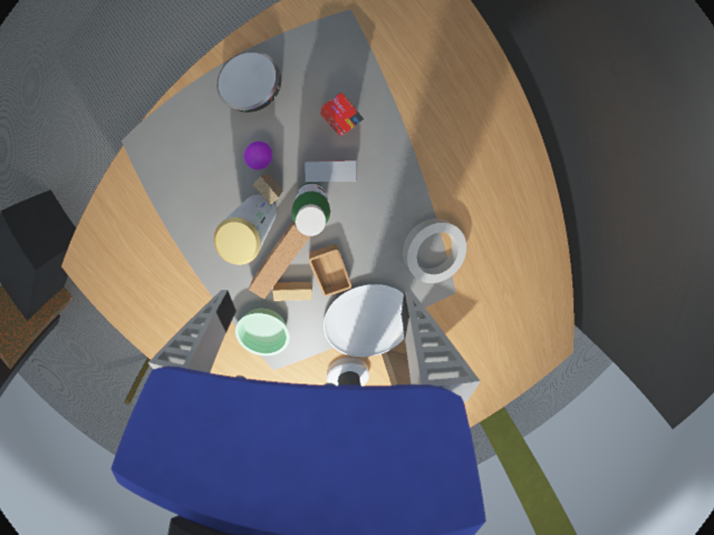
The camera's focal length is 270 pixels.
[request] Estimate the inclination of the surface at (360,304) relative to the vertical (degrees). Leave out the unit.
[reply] 90
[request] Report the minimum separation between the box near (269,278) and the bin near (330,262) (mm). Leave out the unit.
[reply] 22
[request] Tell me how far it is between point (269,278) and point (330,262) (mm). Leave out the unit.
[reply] 101
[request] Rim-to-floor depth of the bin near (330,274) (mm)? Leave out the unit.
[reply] 21
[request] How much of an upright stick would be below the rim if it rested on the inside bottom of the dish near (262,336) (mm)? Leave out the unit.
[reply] 24
